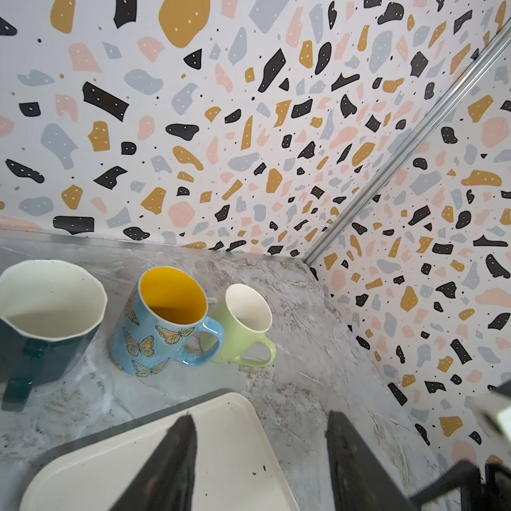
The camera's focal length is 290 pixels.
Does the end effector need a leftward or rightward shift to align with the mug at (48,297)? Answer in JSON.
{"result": "left"}
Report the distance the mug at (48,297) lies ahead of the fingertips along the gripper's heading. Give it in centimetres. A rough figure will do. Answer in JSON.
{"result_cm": 19}
